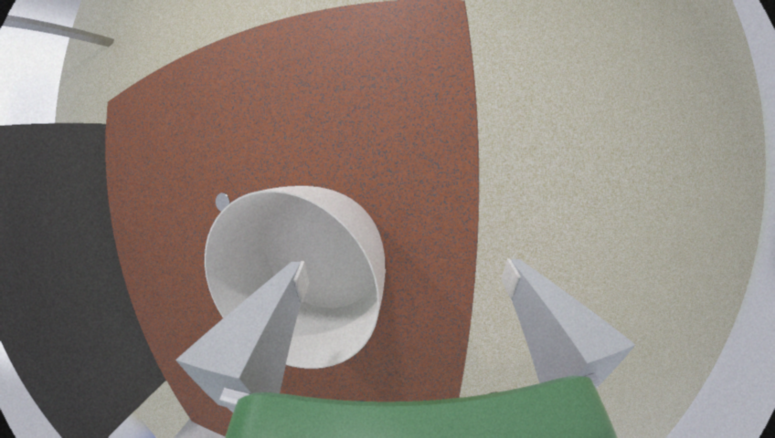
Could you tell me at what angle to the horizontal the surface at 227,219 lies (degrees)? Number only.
89
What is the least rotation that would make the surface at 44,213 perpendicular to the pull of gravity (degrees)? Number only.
90
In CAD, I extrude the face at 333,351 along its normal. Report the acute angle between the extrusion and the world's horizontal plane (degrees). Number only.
1
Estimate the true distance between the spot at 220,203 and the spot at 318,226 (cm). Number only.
12.2
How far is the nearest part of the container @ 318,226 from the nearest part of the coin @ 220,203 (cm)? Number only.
5.2
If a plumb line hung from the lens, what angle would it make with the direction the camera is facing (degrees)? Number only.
12
